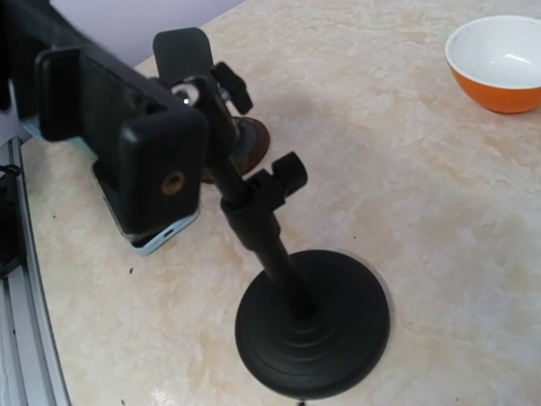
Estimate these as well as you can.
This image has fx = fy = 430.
Determine whether the point at (338, 38) or the point at (390, 342) is closer to the camera.
A) the point at (338, 38) B) the point at (390, 342)
-> B)
What depth does the camera see the point at (195, 284) at?
A) 36.1 centimetres B) 17.3 centimetres C) 25.0 centimetres D) 12.0 centimetres
-> A)
distance from camera to the point at (474, 239)?
A) 30.6 centimetres B) 8.1 centimetres C) 15.7 centimetres D) 59.4 centimetres
-> A)
Can you tell how far the point at (146, 125) is from the camera?
A) 35.5 centimetres B) 19.3 centimetres C) 10.4 centimetres D) 65.5 centimetres
-> C)
